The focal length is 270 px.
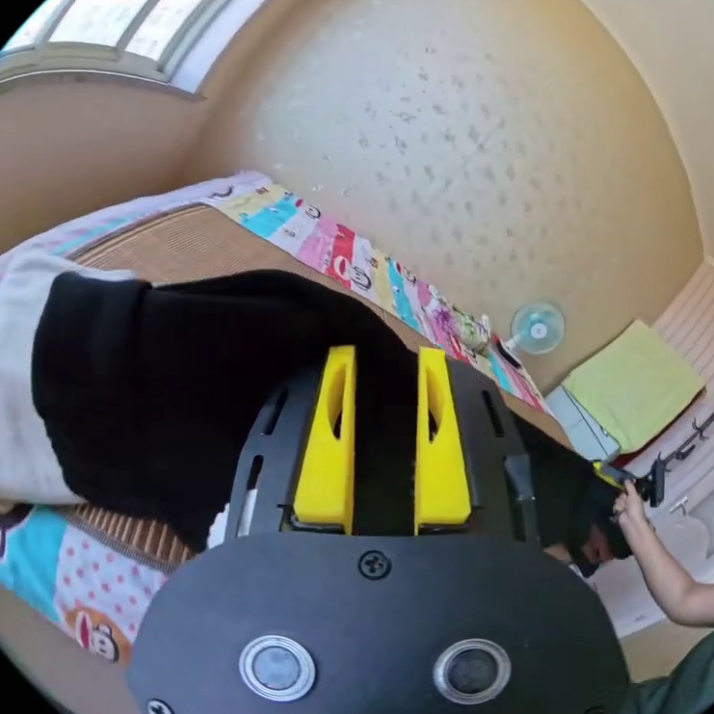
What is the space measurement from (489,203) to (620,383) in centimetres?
212.6

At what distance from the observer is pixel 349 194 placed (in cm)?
158.2

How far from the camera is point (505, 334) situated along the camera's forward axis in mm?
2118

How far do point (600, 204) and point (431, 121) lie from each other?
4.852ft

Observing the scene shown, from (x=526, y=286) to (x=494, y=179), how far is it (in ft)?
2.925

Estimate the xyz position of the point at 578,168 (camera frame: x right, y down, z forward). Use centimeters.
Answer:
(155.8, -138.9, 123.7)

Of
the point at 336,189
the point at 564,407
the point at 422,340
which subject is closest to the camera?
the point at 422,340

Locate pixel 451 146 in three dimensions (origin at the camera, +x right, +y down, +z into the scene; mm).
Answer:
(561, -1338, 1342)

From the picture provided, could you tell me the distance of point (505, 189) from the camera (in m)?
1.456

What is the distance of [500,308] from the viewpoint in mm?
1998

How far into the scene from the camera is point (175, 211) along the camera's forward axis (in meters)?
0.682

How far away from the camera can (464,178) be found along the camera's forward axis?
145.6cm

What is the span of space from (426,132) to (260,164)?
3.541ft

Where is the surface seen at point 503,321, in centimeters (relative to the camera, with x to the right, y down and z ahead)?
(123.1, -30.4, 206.2)

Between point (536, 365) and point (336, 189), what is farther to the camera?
point (536, 365)

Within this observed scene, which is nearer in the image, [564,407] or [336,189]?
[336,189]

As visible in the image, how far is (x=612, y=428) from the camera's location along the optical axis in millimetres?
1713

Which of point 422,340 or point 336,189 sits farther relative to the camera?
point 336,189

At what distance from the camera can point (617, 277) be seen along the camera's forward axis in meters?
1.680

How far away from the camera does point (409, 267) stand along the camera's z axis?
6.082ft

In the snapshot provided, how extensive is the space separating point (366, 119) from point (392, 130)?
0.179m

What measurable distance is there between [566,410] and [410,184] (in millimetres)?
2534

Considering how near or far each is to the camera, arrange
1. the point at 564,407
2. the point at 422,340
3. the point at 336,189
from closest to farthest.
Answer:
1. the point at 422,340
2. the point at 336,189
3. the point at 564,407
